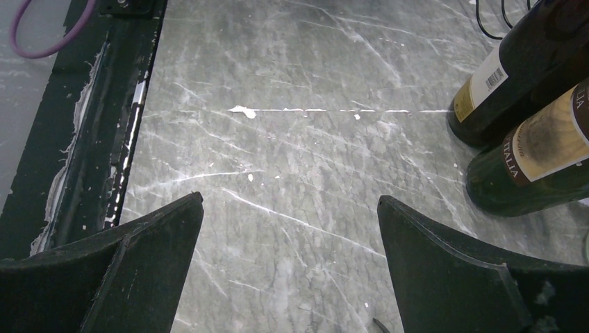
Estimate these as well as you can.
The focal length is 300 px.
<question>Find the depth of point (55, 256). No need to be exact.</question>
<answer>Depth: 0.07 meters.</answer>
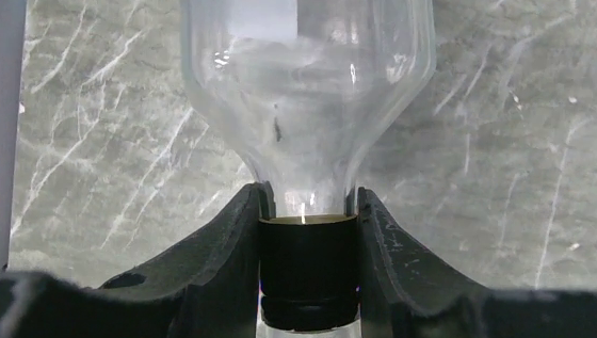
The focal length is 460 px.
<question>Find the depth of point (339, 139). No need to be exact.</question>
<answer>Depth: 0.13 meters.</answer>
